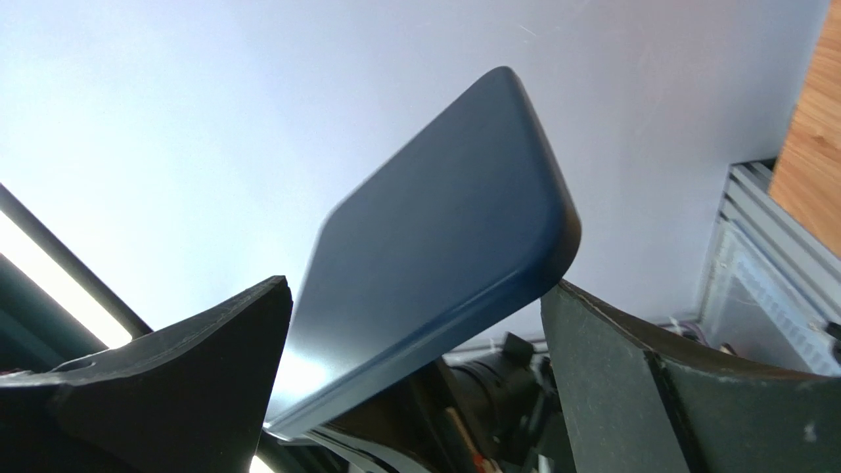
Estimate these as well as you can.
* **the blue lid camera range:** 15 cm
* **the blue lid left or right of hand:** right
